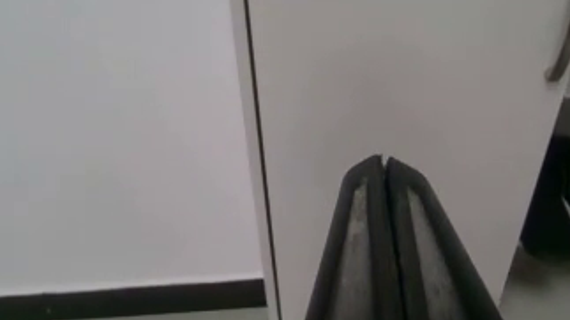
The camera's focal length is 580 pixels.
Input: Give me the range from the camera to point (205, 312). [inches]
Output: 44.7 in.
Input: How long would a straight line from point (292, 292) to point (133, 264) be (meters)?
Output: 0.519 m.
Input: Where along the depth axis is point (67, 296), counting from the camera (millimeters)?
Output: 1095 mm.
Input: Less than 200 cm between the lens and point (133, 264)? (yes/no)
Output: Yes.
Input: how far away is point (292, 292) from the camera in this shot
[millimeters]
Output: 630 mm.
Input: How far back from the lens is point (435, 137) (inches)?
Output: 20.1 in.
